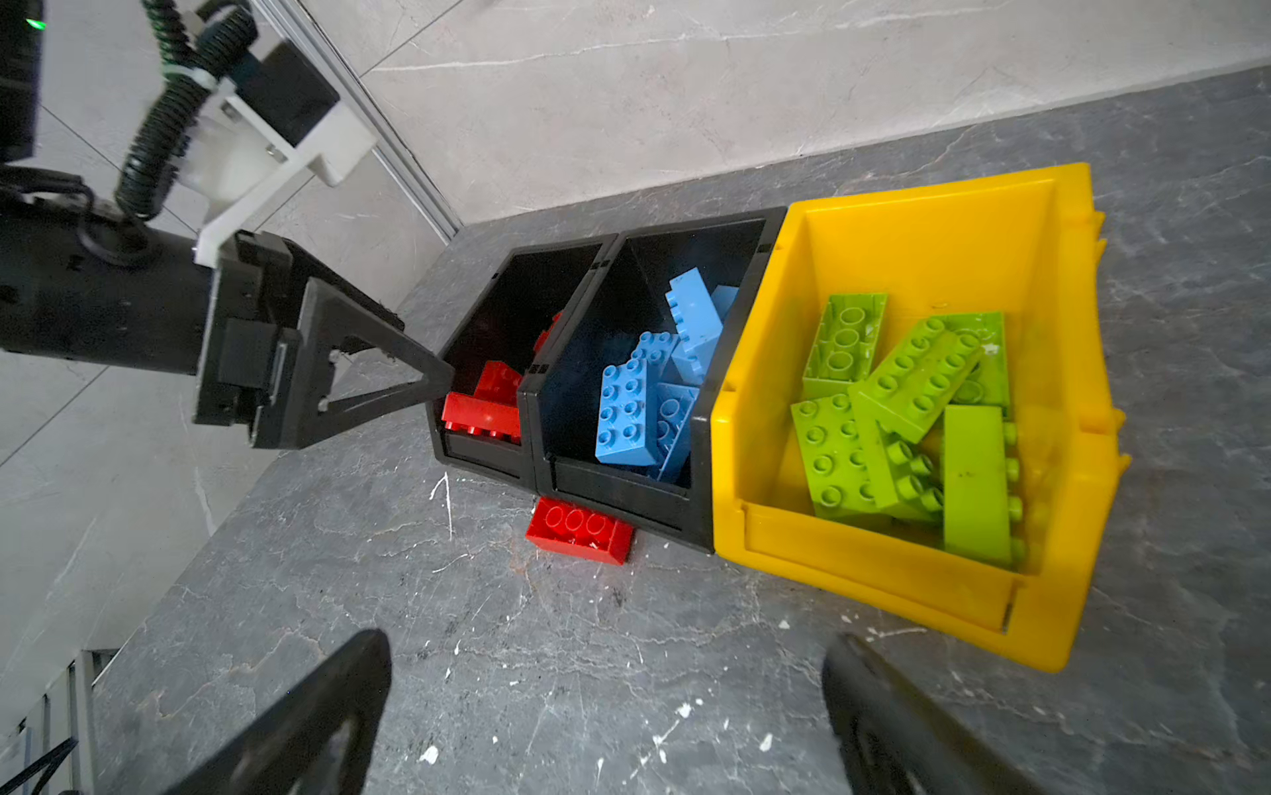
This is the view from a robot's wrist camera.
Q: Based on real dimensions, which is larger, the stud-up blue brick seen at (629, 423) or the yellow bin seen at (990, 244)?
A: yellow bin
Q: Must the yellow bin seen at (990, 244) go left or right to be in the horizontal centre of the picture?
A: left
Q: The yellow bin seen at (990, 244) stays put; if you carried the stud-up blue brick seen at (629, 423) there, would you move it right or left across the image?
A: right
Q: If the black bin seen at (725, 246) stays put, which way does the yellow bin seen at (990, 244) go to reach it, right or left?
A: left
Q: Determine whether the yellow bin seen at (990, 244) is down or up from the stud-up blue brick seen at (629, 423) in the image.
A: up
